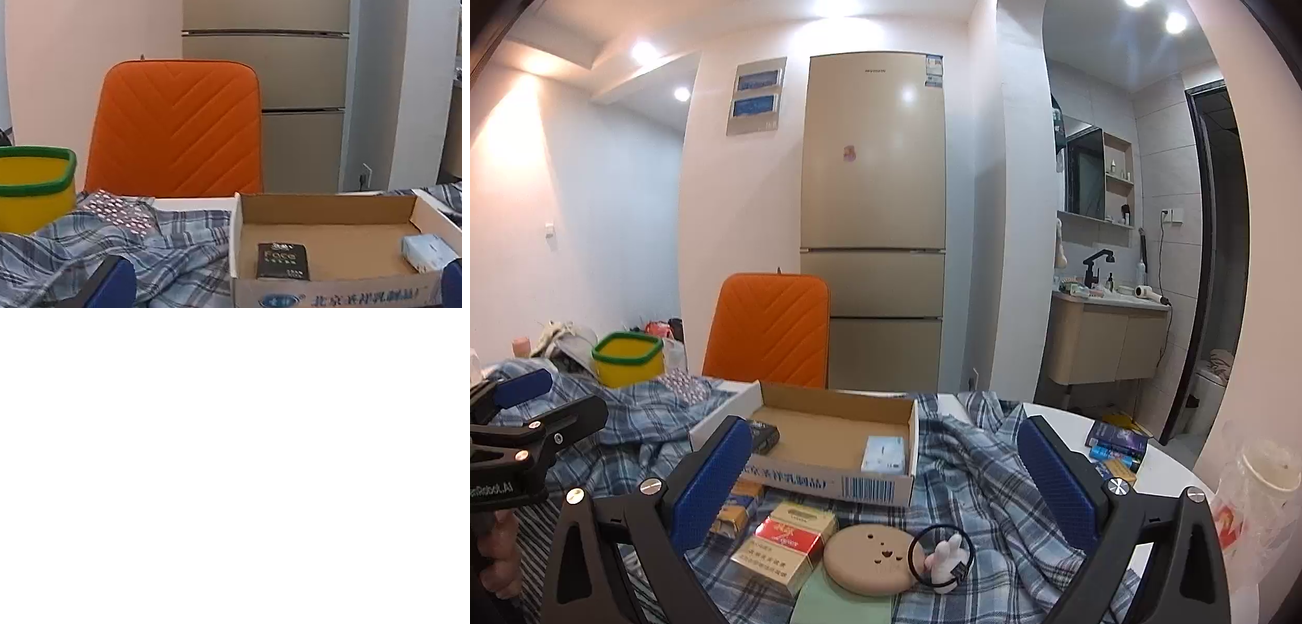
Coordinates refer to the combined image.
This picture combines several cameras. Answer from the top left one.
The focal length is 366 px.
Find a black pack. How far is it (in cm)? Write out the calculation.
Position in the image: (282, 261)
Edges: (257, 259), (308, 262)
Size in pixels = √((308 − 257)² + (262 − 259)²) = 51 px
True size ≈ 4.8 cm
Distance = focal length × true size / size in pixels = 366 × 4.8 / 51 = 34.4 cm
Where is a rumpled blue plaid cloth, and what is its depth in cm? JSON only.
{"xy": [181, 292], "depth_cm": 32.6}
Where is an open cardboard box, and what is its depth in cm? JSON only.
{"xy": [350, 295], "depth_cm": 27.8}
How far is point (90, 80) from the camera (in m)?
1.450
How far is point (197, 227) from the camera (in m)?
0.432
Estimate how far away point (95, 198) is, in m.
0.414
